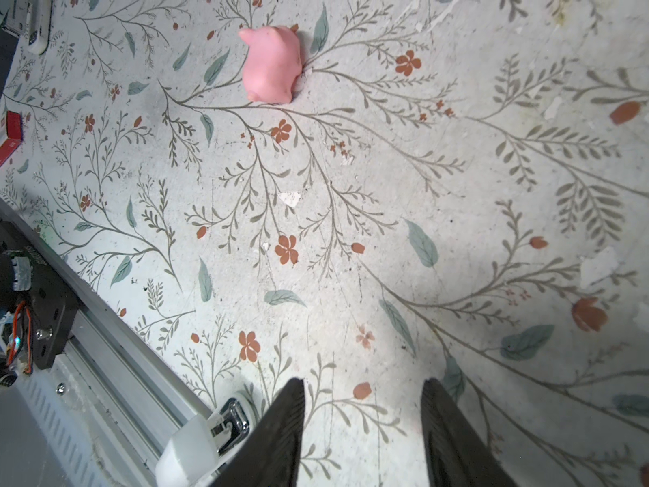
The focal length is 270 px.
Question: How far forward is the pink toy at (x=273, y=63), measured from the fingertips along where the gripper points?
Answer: approx. 0.125 meters

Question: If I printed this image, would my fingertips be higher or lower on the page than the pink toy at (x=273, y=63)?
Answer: lower

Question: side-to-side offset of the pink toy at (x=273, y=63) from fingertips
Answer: left: 0.050 meters

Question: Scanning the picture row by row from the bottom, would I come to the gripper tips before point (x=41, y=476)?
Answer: no

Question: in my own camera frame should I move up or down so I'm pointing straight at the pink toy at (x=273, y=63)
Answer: up

